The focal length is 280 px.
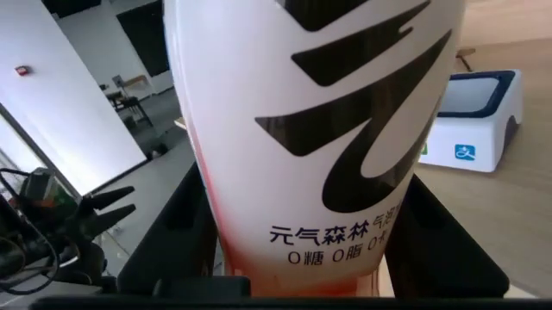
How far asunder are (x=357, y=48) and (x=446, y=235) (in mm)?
59

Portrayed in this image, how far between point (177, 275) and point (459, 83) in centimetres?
37.4

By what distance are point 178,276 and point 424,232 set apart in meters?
0.066

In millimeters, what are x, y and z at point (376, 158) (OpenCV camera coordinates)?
(22, 1, 60)

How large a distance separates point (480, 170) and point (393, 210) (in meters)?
0.270

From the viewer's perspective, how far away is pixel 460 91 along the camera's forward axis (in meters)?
0.319

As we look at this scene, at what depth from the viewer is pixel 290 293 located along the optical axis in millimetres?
82

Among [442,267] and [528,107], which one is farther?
[528,107]

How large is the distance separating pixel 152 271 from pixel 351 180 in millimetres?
51

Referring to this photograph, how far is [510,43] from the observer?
52.2 cm

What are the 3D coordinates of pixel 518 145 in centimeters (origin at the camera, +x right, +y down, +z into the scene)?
(25.9, -0.9, 29.9)

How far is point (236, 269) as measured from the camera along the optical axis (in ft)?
0.277

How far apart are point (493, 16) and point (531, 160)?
0.401 metres

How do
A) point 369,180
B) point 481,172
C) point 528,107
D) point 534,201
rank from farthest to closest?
point 528,107 → point 481,172 → point 534,201 → point 369,180

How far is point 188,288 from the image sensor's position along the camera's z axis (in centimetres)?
6.2

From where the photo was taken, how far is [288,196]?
2.49 inches

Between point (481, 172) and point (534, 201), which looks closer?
point (534, 201)

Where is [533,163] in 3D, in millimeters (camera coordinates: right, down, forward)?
(252, 8, 275)

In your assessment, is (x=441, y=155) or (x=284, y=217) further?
(x=441, y=155)

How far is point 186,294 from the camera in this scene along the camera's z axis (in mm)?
60

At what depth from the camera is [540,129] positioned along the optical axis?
0.307 metres

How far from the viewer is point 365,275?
0.278 feet

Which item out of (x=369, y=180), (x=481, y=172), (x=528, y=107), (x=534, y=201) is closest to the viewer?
(x=369, y=180)
